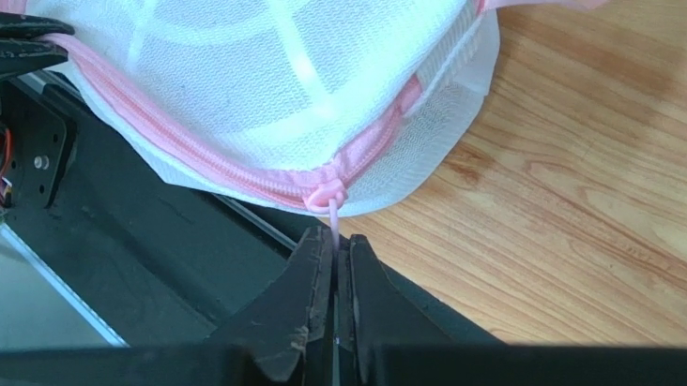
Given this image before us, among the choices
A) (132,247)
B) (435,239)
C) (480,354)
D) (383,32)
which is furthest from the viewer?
(132,247)

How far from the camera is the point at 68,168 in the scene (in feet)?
1.393

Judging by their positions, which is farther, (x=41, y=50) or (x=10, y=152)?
(x=10, y=152)

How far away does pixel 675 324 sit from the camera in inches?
9.06

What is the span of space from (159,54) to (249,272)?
18.9cm

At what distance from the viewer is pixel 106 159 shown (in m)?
0.403

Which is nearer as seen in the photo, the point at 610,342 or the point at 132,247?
the point at 610,342

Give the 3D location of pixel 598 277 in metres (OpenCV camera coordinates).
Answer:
(0.103, 0.034, 0.244)

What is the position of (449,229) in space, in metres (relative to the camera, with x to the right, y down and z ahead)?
(0.048, 0.016, 0.277)

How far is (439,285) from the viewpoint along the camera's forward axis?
0.282 meters

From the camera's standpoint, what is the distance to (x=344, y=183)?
149 millimetres

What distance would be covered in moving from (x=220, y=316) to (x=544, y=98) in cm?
21.5

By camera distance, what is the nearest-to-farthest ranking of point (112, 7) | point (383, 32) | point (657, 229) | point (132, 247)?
point (383, 32), point (112, 7), point (657, 229), point (132, 247)

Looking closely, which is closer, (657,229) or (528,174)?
(657,229)

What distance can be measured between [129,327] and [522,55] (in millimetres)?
294

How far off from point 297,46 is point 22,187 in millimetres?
372

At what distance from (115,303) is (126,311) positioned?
0.037ft

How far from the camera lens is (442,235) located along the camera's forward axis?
279 millimetres

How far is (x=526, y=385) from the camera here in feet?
0.109

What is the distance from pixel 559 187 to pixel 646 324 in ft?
0.203

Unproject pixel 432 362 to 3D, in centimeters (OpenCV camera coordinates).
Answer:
(0.5, 0.9, 3.4)

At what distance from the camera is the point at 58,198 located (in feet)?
1.414

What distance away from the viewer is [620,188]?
0.778 feet
